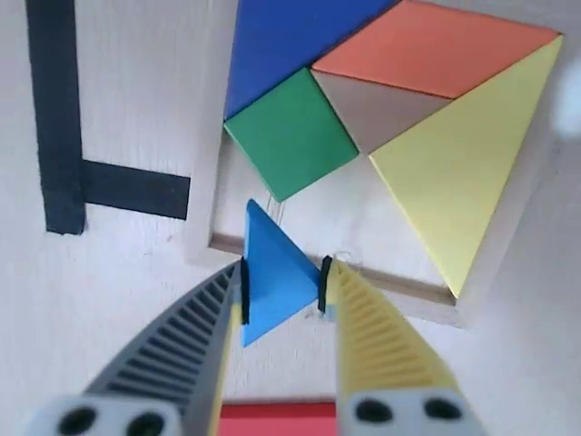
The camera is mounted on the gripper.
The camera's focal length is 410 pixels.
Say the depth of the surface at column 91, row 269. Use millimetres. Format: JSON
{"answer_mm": 187}
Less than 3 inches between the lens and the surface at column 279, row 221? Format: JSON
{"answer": false}
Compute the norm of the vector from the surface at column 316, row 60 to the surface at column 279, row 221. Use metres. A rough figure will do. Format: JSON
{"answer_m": 0.06}
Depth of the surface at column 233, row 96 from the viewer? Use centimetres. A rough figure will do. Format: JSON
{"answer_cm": 15}
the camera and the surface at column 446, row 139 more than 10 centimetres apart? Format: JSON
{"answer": true}
